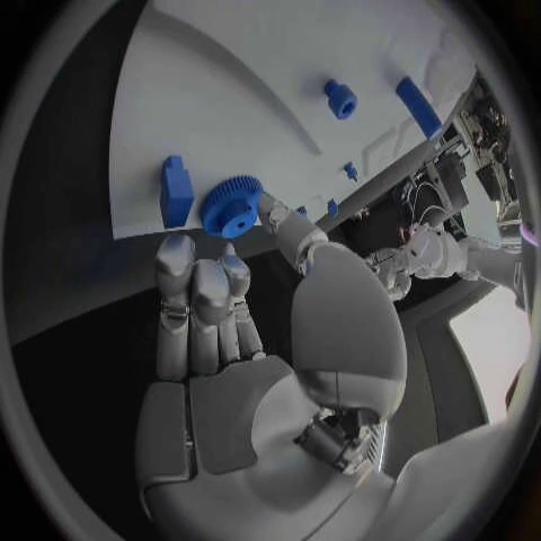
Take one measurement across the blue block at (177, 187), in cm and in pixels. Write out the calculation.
Physical size ≈ 3.1 cm
Edge pixels: (177, 156), (177, 227)
Apparent size = 227 - 156 = 71 px
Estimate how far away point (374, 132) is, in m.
0.12
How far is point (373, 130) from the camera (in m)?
0.12
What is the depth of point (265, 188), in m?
0.14
